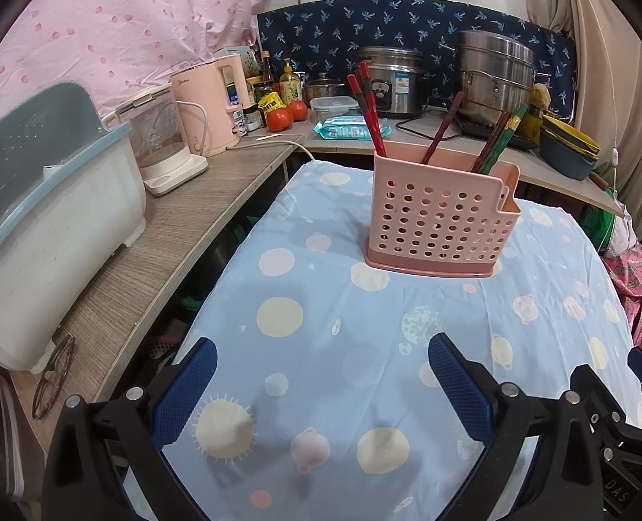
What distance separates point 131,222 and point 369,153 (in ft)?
1.739

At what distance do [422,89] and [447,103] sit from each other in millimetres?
302

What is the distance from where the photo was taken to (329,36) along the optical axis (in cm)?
81.4

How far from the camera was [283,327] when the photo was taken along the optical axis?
0.276 metres

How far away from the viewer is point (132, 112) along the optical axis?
0.434 meters

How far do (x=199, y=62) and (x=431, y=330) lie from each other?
0.999 m

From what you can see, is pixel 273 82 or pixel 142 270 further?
pixel 273 82

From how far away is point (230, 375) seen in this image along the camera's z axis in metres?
0.238

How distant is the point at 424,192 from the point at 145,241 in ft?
1.300

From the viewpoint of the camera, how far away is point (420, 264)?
12.23 inches

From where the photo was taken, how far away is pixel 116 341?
215 mm

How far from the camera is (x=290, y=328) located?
0.899 ft

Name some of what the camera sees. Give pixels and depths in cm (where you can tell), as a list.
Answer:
- pink perforated utensil holder (438, 214): 26.1 cm
- pink kettle (210, 105): 49.5 cm
- rice cooker (391, 84): 67.8 cm
- glass kettle (159, 143)

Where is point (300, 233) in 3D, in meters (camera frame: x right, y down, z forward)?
(-0.030, -0.039, 0.379)

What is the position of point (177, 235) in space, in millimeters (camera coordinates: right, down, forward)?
(-214, -37, 344)

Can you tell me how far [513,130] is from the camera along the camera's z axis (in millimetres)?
204

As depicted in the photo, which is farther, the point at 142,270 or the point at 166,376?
the point at 142,270

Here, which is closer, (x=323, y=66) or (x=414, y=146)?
(x=414, y=146)
